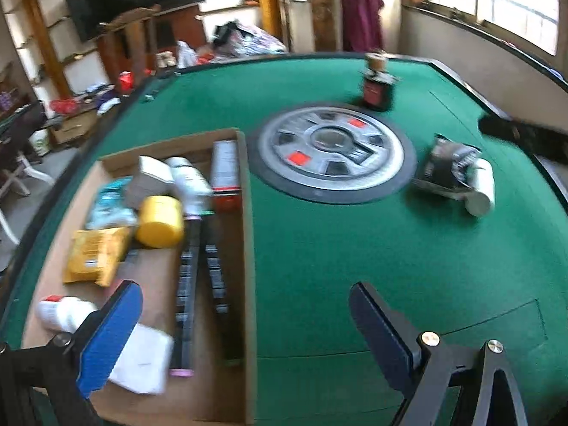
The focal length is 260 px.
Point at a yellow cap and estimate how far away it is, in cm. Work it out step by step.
Location: (160, 222)
Endpoints: (159, 195), (159, 248)
Size in the image = 248 - 195 = 53 px
Physical size ≈ 4.9 cm
Distance = focal length · physical size / size in the image = 260 · 4.9 / 53 = 24.0 cm
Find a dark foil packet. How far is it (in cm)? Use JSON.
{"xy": [446, 166], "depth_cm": 21.6}
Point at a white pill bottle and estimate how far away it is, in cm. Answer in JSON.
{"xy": [61, 312], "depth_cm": 17.0}
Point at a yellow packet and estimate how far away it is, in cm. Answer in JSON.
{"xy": [93, 256], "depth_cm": 21.3}
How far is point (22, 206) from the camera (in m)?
1.733
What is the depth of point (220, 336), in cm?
17.7
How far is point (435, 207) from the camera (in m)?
0.228
